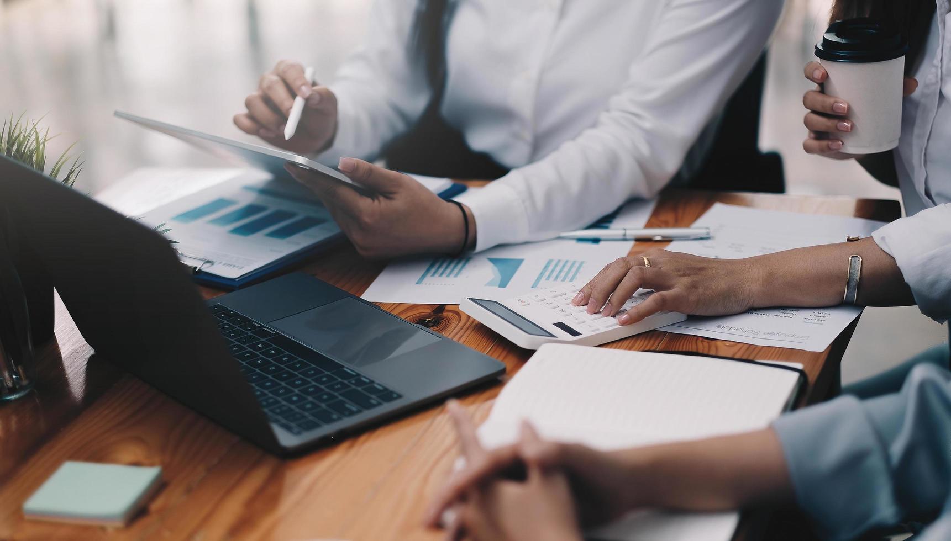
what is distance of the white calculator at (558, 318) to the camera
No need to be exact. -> 96 cm.
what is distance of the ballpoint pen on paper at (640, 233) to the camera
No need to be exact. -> 113 cm.
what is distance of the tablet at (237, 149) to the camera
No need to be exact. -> 109 cm.
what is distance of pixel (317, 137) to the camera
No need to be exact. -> 134 cm.
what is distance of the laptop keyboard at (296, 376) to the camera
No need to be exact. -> 89 cm.
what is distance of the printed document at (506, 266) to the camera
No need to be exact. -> 110 cm.
